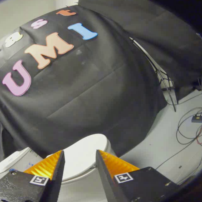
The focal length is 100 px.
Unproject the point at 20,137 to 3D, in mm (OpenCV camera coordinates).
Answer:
(-666, 350, 592)

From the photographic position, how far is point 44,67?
650 mm

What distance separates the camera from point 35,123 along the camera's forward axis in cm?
64.4

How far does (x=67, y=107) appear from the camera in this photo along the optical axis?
0.689m

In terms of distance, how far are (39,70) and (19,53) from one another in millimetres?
345

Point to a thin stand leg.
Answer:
(167, 85)

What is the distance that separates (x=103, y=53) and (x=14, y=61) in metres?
0.795

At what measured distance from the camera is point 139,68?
78.0cm

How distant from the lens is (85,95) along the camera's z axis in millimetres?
704

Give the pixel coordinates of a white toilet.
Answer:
(78, 185)

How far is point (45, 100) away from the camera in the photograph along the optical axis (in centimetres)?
65.6

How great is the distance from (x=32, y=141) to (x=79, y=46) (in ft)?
3.278

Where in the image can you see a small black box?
[198,118]

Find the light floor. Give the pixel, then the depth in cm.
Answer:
(160, 148), 51.2 cm

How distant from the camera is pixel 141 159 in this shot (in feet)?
1.714

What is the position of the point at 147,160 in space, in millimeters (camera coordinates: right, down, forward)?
(321, 412, 476)

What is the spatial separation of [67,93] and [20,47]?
2.438 feet

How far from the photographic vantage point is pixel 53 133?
67.6 centimetres
